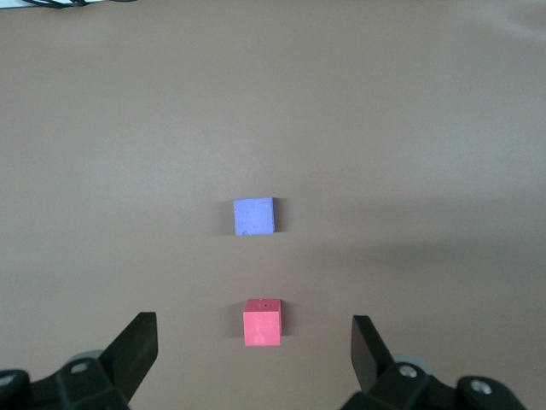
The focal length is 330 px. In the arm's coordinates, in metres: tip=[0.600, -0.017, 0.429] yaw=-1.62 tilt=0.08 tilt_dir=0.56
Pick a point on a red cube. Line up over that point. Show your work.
Red cube: pixel (262, 323)
Going straight down, the gripper lands at: (281, 237)
Gap right in the picture ≈ -0.033 m
Gap up in the picture ≈ -0.136 m
Picture right, in the arm's axes = (cos(yaw), sin(yaw)) = (cos(-1.62), sin(-1.62)) = (-0.049, -0.999)
Picture up, in the arm's axes = (-sin(yaw), cos(yaw)) = (0.999, -0.049)
Move = gap right × picture right + gap up × picture up = -0.033 × (-0.049, -0.999) + (-0.136) × (0.999, -0.049) = (-0.134, 0.040) m
Target = tip + move = (0.600, -0.017) + (-0.134, 0.040) = (0.466, 0.023) m
Length of the move = √((-0.134)² + 0.040²) = 0.140 m
Lined up before the move (within 0.02 m)? 0.140 ≥ 0.02, so no
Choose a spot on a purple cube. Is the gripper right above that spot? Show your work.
Purple cube: pixel (253, 216)
Going straight down, the gripper lands at: (281, 237)
Gap right in the picture ≈ -0.041 m
Gap up in the picture ≈ 0.042 m
Picture right, in the arm's axes = (cos(yaw), sin(yaw)) = (cos(-1.62), sin(-1.62)) = (-0.049, -0.999)
Picture up, in the arm's axes = (-sin(yaw), cos(yaw)) = (0.999, -0.049)
Move = gap right × picture right + gap up × picture up = -0.041 × (-0.049, -0.999) + 0.042 × (0.999, -0.049) = (0.044, 0.039) m
Target = tip + move = (0.600, -0.017) + (0.044, 0.039) = (0.644, 0.022) m
Length of the move = √(0.044² + 0.039²) = 0.059 m
Lined up (within 0.02 m)? 0.059 ≥ 0.02, so no
